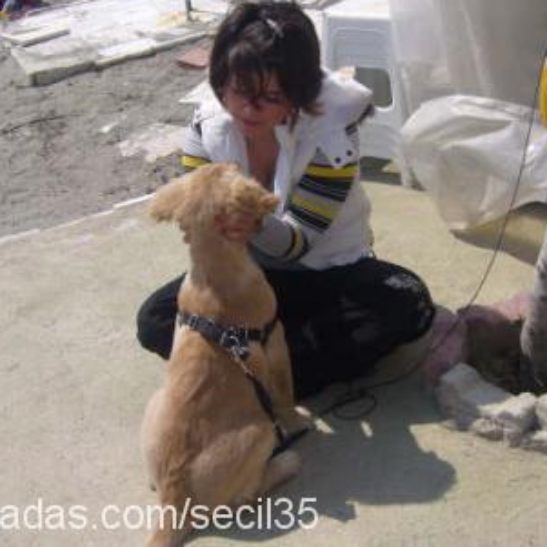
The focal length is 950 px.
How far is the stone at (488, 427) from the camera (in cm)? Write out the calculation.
Opposite edges: (469, 428), (504, 435)
Real span: about 10.8 cm
Span in the image = sqrt((504 - 469)^2 + (435 - 428)^2) = 36 px
Distance = focal length * real span / span in the image = 950 * 10.8 / 36 = 285.0 cm
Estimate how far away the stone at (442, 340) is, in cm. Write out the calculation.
Opposite edges: (451, 310), (431, 385)
Real span: about 26.2 cm
Span in the image = sqrt((451 - 431)^2 + (385 - 310)^2) = 78 px
Distance = focal length * real span / span in the image = 950 * 26.2 / 78 = 319.1 cm
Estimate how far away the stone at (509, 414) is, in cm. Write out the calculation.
Opposite edges: (488, 416), (536, 416)
Real span: about 14.4 cm
Span in the image = 536 - 488 = 48 px
Distance = focal length * real span / span in the image = 950 * 14.4 / 48 = 285.0 cm
